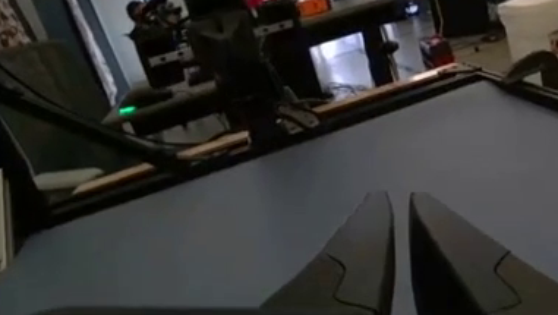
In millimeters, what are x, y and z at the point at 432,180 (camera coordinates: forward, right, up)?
(501, 167, -26)

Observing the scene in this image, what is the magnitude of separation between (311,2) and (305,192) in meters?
0.755

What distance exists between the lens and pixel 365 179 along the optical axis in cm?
56.0

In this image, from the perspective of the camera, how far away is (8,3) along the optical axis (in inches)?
192.98

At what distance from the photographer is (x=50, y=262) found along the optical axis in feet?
2.101

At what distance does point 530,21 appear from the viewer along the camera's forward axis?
8.471ft

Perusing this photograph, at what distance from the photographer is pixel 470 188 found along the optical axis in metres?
0.458

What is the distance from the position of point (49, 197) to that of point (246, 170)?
325 mm

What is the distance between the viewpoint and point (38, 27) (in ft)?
17.112

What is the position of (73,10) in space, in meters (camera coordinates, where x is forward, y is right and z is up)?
(5.446, -2.173, 1.586)

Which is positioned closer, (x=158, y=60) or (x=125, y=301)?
(x=125, y=301)

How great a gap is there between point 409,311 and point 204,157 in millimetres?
505

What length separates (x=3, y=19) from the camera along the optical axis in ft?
15.476

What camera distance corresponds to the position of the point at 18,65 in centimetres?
186.4

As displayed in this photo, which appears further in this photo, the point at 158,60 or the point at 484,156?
the point at 158,60

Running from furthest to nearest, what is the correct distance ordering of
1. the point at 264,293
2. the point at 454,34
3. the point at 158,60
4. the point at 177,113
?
the point at 454,34
the point at 177,113
the point at 158,60
the point at 264,293

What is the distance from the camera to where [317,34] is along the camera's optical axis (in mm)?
1105

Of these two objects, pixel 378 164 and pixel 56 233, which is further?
pixel 56 233

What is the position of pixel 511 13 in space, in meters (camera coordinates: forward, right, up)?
(2.641, 1.395, 0.862)

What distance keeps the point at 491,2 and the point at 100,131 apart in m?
4.661

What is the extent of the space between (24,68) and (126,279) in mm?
1621

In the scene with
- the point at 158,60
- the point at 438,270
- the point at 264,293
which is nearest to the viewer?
the point at 438,270

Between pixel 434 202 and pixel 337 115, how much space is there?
27.62 inches
